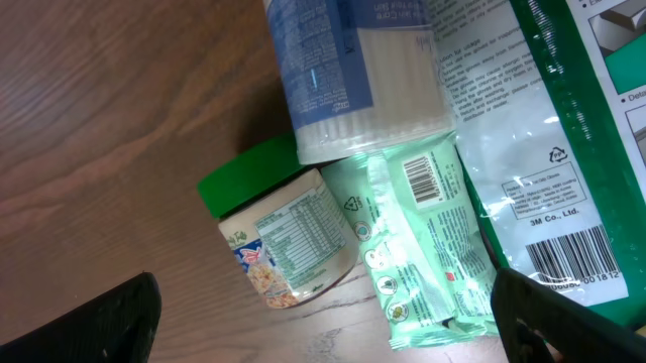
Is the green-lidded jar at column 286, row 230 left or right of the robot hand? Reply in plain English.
Relative to my fingers, the green-lidded jar at column 286, row 230 is on my left.
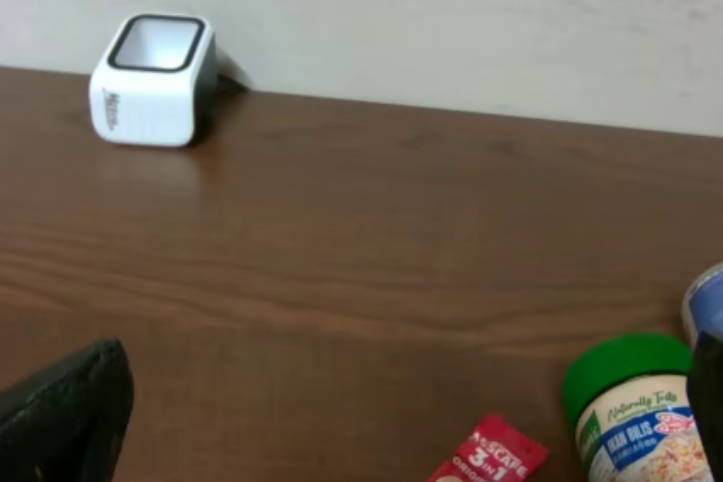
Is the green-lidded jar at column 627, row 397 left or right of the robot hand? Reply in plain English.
Relative to my fingers, the green-lidded jar at column 627, row 397 is on my right.
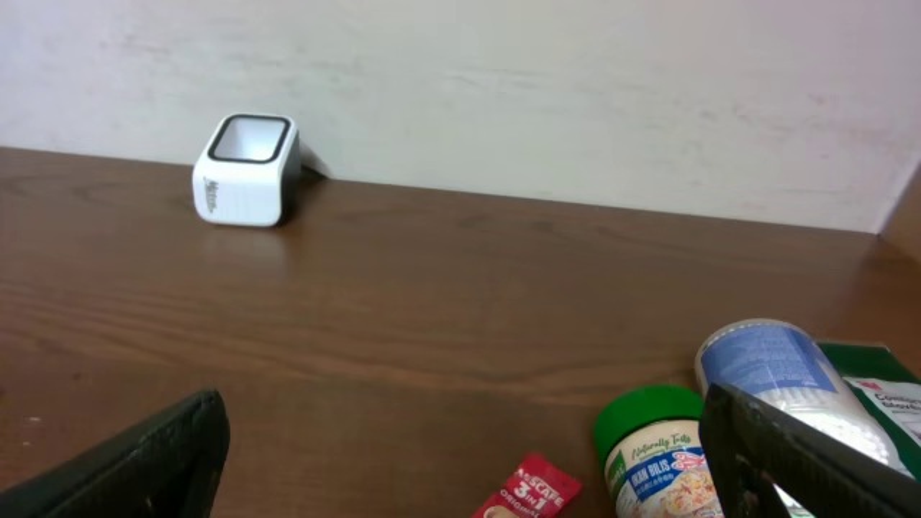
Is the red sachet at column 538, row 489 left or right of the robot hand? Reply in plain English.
Relative to my fingers, the red sachet at column 538, row 489 is on my right.
